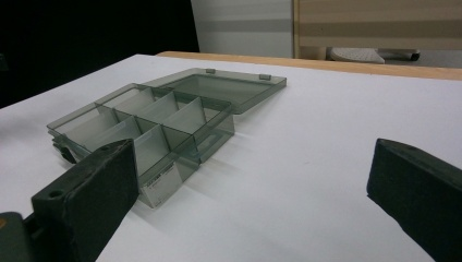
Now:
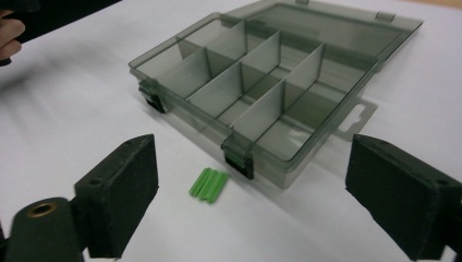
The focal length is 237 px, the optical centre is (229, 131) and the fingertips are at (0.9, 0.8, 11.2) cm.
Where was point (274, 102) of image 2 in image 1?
[156, 141]
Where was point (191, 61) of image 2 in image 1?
[99, 119]
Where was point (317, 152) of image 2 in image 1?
[189, 177]
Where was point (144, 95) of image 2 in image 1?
[57, 149]
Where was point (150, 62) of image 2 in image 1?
[69, 124]
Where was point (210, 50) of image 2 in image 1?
[117, 110]
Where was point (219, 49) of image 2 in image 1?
[124, 108]
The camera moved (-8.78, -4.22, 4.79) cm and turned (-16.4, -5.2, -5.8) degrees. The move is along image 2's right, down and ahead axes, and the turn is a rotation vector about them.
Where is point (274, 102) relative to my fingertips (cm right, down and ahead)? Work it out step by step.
Same point in image 1: (156, 141)
Lens distortion: small
Without the rotation = (156, 141) rotated by (16.4, 5.2, 5.8) degrees = (180, 66)
Parallax in x = 180 - 274 = -94 px
Pixels from centre = 180 - 229 = -49 px
Depth = (focal length × move right - pixels from centre × move ahead) / parallax = (237 × (-8.78) - (-49) × 4.79) / (-94) = (-2080.86 - (-234.71)) / (-94) = -1846.15 / (-94) = 19.6 cm
Right of the camera = (x - centre x) × depth / focal length = (274 - 229) × 19.6 / 237 = 3.7 cm
Down from the camera = (y - centre y) × depth / focal length = (102 - 131) × 19.6 / 237 = -2.4 cm
From the fingertips = (right, down, depth) - fingertips = (3.7, -2.4, 19.6) - (0.9, 0.8, 11.2) = (2.8, -3.2, 8.4) cm
Between the fingers? no
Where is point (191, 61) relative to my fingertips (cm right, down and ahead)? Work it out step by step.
Same point in image 1: (99, 119)
Lens distortion: small
Without the rotation = (99, 119) rotated by (16.4, 5.2, 5.8) degrees = (124, 38)
Parallax in x = 124 - 191 = -67 px
Pixels from centre = 124 - 229 = -105 px
Depth = (focal length × move right - pixels from centre × move ahead) / parallax = (237 × (-8.78) - (-105) × 4.79) / (-67) = (-2080.86 - (-502.95)) / (-67) = -1577.91 / (-67) = 23.6 cm
Right of the camera = (x - centre x) × depth / focal length = (191 - 229) × 23.6 / 237 = -3.8 cm
Down from the camera = (y - centre y) × depth / focal length = (61 - 131) × 23.6 / 237 = -7.0 cm
From the fingertips = (right, down, depth) - fingertips = (-3.8, -7.0, 23.6) - (0.9, 0.8, 11.2) = (-4.7, -7.8, 12.4) cm
Between the fingers? no
